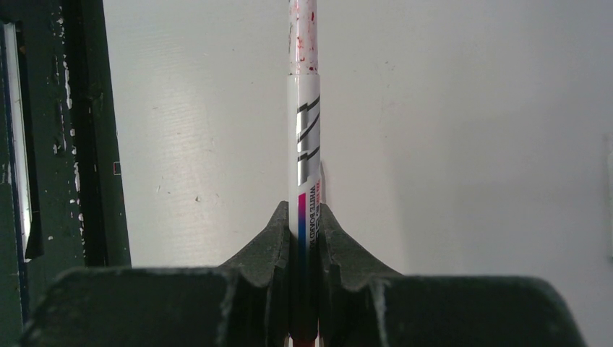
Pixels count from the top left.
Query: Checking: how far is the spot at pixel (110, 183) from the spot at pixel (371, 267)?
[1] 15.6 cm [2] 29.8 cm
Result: 2
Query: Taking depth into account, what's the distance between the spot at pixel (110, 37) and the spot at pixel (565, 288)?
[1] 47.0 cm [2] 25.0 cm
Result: 1
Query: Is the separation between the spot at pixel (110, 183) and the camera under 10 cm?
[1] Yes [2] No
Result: 2
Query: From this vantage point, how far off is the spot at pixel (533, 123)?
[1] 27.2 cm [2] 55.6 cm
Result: 1
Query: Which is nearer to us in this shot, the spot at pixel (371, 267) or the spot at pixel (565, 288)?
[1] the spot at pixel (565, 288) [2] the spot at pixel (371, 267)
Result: 2
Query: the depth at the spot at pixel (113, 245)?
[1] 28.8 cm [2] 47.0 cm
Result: 1
